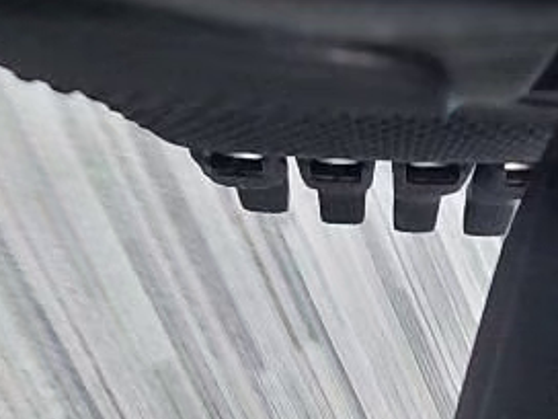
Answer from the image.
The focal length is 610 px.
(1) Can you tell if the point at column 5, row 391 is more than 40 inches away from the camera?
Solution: Nope.
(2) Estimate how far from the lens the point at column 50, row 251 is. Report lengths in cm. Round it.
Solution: 60 centimeters.
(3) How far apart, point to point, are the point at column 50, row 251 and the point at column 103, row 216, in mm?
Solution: 56 millimeters.
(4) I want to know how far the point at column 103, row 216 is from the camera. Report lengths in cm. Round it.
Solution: 62 centimeters.
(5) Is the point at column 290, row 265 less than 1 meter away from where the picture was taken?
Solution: Yep.
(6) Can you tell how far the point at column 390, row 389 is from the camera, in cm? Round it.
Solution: 71 centimeters.
